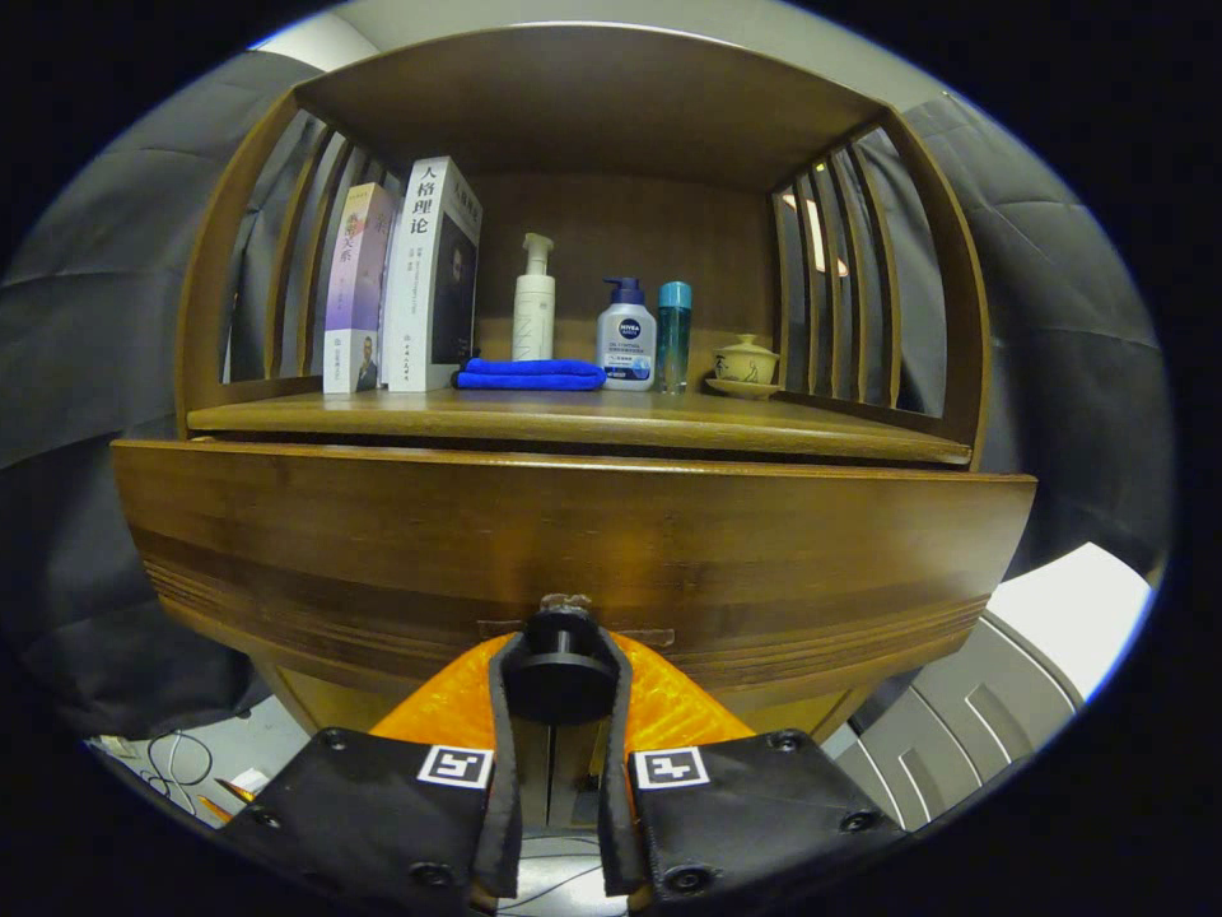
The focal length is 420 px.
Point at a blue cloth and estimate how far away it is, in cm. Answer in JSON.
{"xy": [536, 373], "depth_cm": 36.7}
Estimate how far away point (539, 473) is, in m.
0.14
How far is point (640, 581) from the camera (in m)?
0.14
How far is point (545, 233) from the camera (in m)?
0.47
